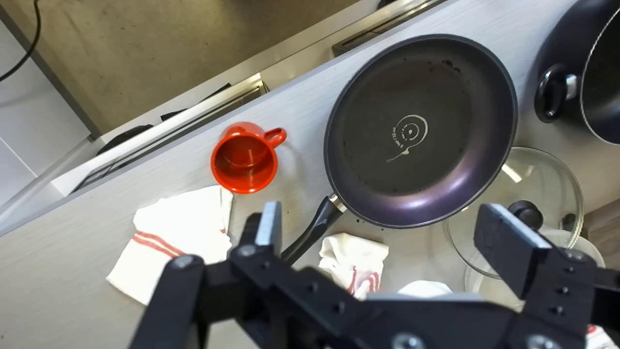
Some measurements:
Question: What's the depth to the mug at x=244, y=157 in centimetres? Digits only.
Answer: 58.0

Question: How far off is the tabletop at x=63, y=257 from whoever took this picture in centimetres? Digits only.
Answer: 61.0

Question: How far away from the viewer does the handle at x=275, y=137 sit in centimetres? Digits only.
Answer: 53.3

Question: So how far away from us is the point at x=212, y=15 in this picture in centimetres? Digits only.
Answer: 137.7

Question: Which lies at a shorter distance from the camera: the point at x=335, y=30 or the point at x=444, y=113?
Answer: point at x=444, y=113

